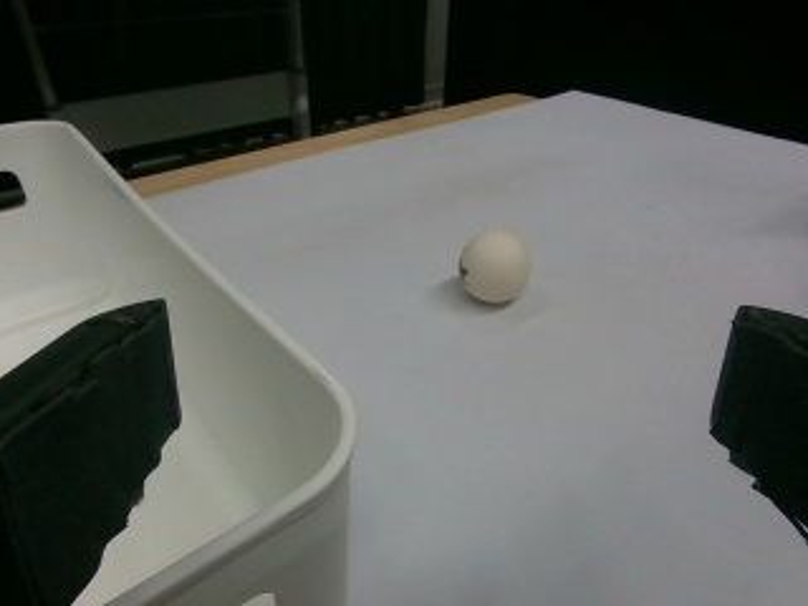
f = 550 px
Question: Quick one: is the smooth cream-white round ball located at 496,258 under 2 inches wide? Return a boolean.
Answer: true

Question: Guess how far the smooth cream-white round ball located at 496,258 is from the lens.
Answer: 293 millimeters

